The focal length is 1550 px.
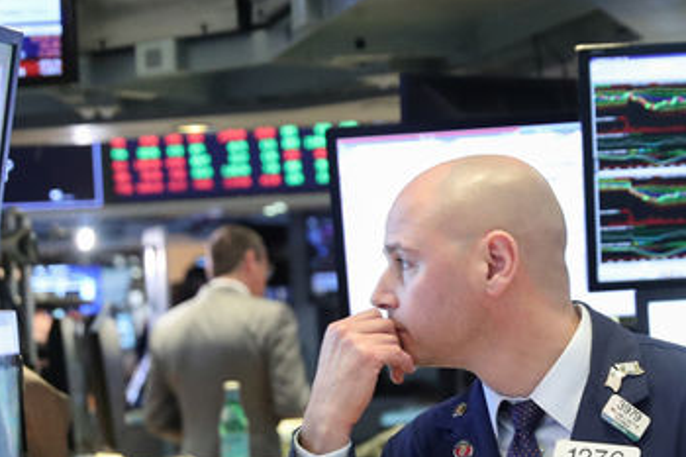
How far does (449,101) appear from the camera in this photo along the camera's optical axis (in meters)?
3.42

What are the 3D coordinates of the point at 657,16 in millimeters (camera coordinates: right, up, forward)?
(895, 605, 4382)

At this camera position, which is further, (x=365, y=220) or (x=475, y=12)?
(x=475, y=12)

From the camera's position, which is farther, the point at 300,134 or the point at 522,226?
the point at 300,134

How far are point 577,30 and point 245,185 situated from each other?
276 centimetres

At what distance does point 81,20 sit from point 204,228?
18.1 feet

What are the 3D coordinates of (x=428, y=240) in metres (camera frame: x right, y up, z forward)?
(0.10, -0.01, 1.85)

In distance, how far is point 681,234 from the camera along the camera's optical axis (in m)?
2.79

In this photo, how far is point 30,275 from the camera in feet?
13.8

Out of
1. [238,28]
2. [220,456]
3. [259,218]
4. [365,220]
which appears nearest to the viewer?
[365,220]

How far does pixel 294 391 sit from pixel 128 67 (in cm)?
263

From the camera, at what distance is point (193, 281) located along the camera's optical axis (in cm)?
918

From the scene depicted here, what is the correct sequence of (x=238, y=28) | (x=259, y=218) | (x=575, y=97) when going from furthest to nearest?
(x=259, y=218), (x=238, y=28), (x=575, y=97)

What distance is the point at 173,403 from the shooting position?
19.1ft

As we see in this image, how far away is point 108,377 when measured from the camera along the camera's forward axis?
5659mm

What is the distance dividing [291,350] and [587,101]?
2957 mm

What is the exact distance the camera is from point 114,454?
487cm

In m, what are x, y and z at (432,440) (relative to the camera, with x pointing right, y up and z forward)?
(0.11, -0.27, 1.96)

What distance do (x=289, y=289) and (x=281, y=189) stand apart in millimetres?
3486

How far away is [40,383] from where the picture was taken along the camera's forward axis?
9.97 ft

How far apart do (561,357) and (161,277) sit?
10.9m

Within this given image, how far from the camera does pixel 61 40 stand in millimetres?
4508

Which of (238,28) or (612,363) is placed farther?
(238,28)
